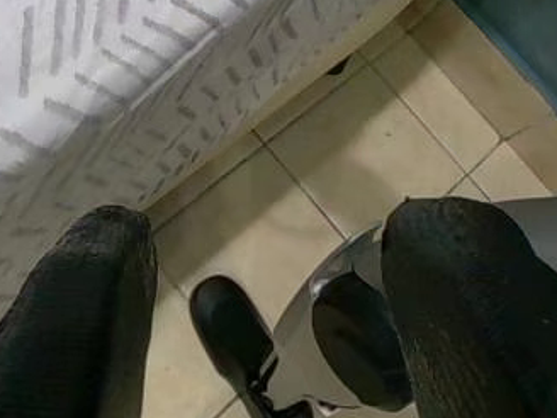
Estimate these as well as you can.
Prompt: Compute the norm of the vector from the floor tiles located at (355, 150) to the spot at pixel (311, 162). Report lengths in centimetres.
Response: 5.9cm

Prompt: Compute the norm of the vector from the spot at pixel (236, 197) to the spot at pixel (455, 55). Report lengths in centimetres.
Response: 35.2cm

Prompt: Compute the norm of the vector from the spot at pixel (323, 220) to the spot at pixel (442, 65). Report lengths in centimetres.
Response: 27.2cm

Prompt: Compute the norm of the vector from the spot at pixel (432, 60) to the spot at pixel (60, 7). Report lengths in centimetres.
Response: 69.1cm

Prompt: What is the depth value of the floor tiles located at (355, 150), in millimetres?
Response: 818mm

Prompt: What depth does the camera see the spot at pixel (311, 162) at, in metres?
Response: 0.796m

